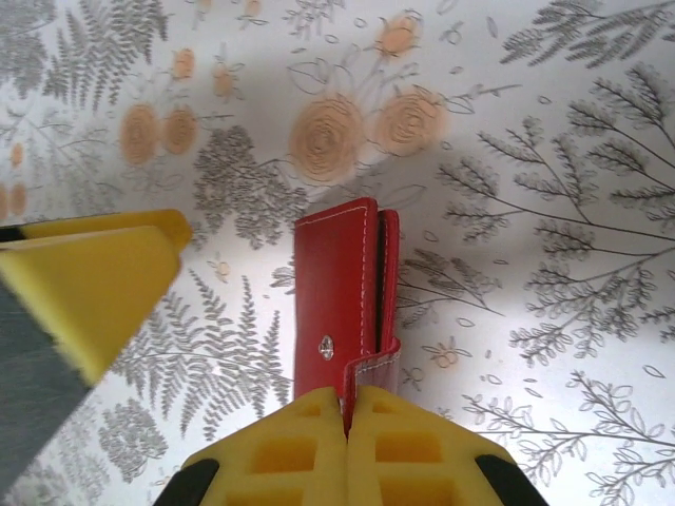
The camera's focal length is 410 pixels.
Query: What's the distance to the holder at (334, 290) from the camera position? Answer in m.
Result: About 0.148 m.
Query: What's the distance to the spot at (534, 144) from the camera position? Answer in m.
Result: About 0.149 m.
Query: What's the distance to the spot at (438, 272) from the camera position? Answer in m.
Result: About 0.167 m.
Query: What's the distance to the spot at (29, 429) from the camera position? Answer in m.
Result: About 0.088 m.
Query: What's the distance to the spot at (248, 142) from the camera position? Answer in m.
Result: About 0.219 m.
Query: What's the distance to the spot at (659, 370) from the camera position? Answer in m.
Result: About 0.130 m.
